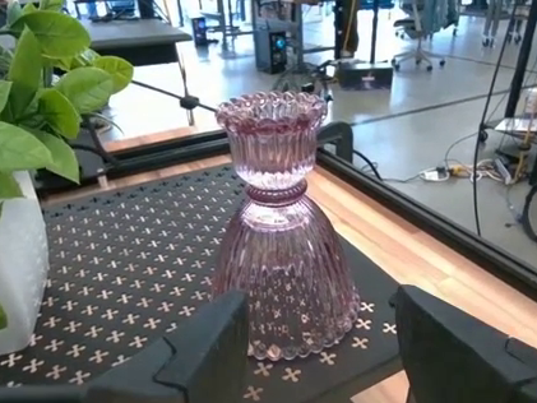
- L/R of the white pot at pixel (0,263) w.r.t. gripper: Left
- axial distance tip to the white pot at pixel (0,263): 4.3 cm
